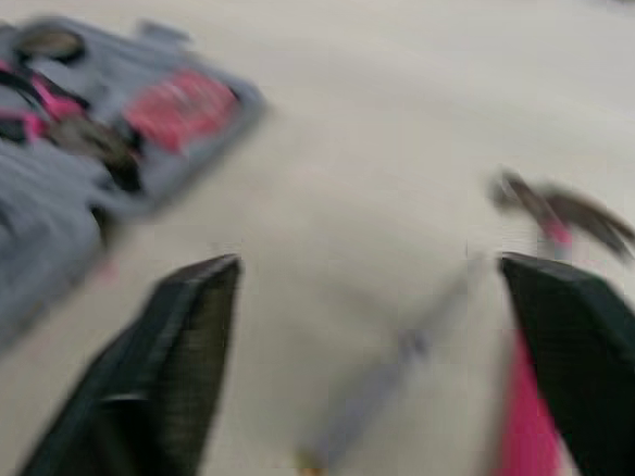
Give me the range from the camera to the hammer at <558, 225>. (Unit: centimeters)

23.3 centimeters.

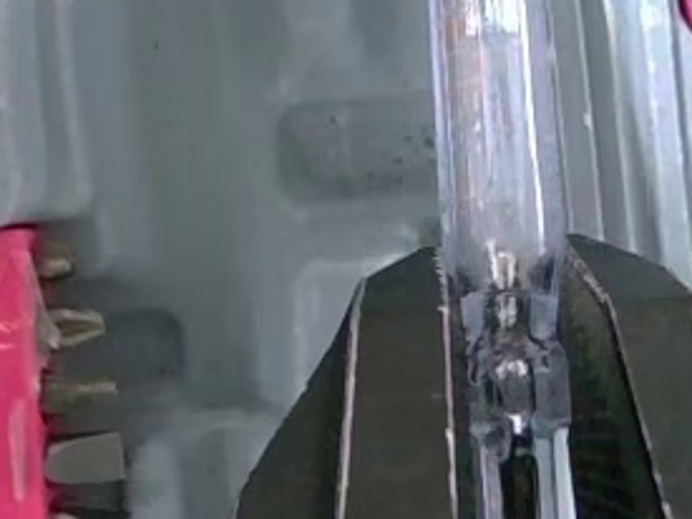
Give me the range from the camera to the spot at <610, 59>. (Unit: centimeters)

11.2 centimeters.

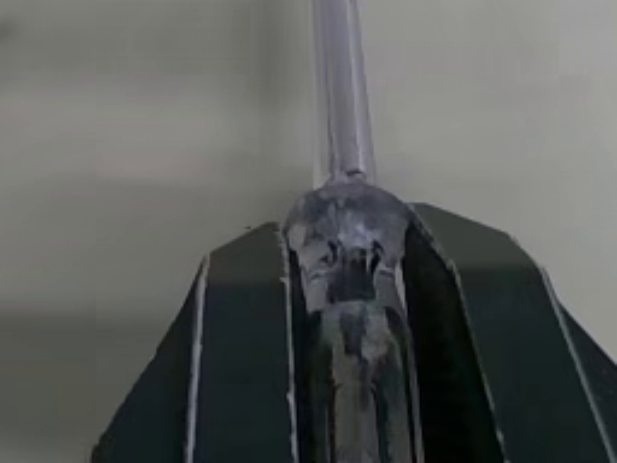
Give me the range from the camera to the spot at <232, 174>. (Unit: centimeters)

11.9 centimeters.

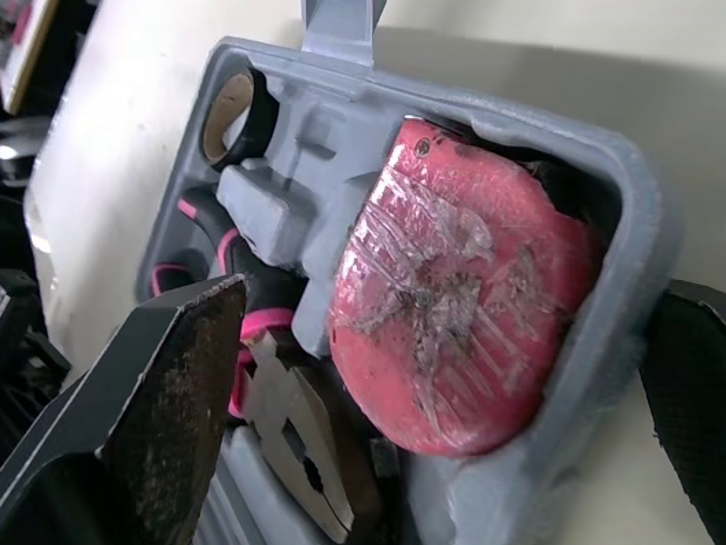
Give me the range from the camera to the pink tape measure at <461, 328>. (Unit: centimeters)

9.0 centimeters.

